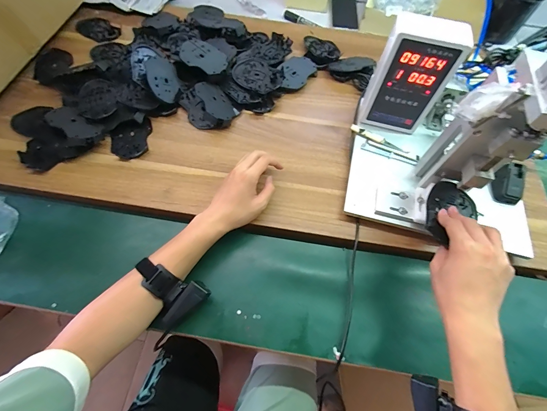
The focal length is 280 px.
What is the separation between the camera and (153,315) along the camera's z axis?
1.303ft

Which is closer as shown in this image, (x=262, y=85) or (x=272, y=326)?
(x=272, y=326)

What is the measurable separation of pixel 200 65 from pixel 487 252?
0.59m

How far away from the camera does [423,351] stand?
18.09 inches

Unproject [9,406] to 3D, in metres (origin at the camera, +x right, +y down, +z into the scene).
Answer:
(-0.251, 0.191, 0.264)

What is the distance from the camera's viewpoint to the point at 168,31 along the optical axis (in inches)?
26.26

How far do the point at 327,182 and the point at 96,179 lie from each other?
0.42 metres

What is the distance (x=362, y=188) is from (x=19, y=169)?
0.60m

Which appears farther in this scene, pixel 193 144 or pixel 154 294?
pixel 193 144

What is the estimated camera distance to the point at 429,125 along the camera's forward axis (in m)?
0.55

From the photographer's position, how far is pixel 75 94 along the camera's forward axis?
0.55 m

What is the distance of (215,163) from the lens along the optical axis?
523 mm

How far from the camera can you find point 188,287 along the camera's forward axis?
1.323 feet

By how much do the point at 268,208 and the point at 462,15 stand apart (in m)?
0.81

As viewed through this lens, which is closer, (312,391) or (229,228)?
(229,228)

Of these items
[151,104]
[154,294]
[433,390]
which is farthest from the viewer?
[151,104]

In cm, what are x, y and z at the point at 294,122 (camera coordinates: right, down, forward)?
(4.6, -17.6, 59.2)

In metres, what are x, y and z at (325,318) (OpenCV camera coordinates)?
(0.082, 0.176, 0.435)

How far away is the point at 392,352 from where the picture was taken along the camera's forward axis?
0.48 meters

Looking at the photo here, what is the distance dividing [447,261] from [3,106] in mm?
827

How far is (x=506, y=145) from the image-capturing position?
0.32 metres

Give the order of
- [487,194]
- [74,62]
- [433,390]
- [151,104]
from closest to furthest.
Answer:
[433,390]
[487,194]
[151,104]
[74,62]

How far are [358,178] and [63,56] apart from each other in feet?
2.36
